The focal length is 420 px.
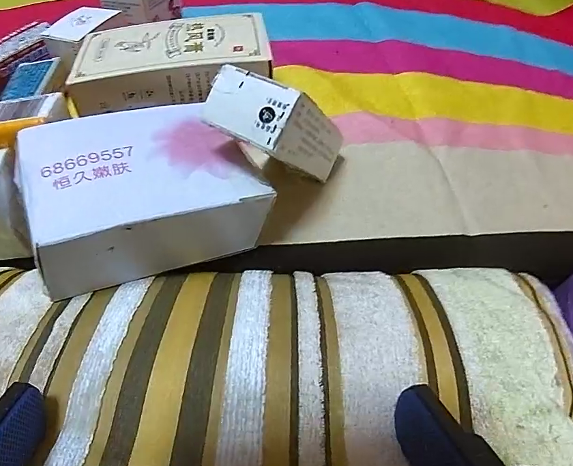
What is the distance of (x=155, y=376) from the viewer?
0.105 metres

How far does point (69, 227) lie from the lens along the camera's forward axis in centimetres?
11.8

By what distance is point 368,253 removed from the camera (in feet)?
0.584

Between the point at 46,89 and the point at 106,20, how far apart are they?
0.055m

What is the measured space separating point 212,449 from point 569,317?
18.1 centimetres

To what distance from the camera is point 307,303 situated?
0.444 feet

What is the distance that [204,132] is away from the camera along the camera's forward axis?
159 mm

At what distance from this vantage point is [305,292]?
141mm

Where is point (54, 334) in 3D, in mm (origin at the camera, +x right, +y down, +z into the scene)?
(-72, 31, 115)

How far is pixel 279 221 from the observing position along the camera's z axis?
18.3cm

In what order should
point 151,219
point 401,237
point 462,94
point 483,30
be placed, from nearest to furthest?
1. point 151,219
2. point 401,237
3. point 462,94
4. point 483,30

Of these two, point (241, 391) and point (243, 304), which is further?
point (243, 304)

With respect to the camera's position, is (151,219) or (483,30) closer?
(151,219)

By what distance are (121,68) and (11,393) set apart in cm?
14.1

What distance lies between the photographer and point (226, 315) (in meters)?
0.126

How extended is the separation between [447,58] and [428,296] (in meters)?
0.209

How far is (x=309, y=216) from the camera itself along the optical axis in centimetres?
18.5

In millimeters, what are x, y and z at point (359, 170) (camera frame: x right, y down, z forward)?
(36, -30, 202)

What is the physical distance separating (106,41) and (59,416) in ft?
0.559

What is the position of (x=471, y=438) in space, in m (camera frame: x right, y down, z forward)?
(0.042, 0.043, 0.079)

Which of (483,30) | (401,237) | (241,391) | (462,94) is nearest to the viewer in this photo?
(241,391)
